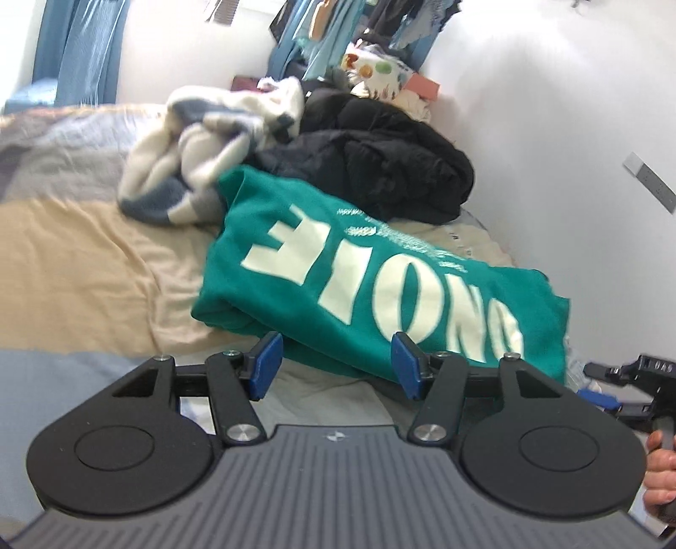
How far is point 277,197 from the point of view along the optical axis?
28.9 centimetres

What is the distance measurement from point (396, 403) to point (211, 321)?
0.644 ft

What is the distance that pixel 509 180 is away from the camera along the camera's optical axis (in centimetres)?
149.2

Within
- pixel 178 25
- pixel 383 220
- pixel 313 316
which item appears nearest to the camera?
pixel 313 316

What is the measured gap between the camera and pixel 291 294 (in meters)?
0.222

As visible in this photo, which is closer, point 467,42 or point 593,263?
point 593,263

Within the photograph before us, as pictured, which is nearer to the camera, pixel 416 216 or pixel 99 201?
pixel 99 201

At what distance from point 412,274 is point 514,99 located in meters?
1.705

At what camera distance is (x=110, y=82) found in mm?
1316

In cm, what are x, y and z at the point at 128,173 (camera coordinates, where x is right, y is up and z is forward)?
(-32.5, 14.4, 39.4)

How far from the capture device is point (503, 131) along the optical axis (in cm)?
147.8

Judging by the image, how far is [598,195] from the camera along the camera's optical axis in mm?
1089

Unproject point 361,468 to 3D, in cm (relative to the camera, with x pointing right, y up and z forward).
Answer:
(0.4, -3.7, 5.0)

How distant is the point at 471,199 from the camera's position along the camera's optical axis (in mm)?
1703

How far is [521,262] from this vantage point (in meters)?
1.475

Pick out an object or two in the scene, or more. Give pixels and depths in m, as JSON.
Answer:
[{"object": "folded green sweatshirt", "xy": [380, 270], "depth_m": 0.285}, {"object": "bed", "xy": [85, 254], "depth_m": 0.278}]

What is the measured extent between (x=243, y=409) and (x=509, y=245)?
174.3cm

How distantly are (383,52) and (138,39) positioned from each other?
1.584 m
